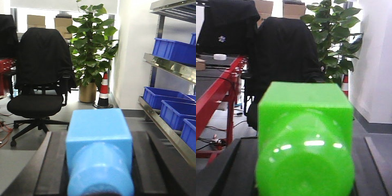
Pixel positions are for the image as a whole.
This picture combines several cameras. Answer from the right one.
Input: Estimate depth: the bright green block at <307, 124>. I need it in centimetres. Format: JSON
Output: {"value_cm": 8.5}
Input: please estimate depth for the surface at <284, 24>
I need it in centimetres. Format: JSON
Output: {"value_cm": 219.2}
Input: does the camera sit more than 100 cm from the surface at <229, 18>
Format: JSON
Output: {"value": true}
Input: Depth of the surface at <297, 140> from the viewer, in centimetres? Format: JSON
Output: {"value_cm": 8.0}
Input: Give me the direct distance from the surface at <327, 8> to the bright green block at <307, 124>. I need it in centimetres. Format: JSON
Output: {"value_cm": 291.2}
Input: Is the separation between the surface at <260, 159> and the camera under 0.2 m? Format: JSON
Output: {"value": true}
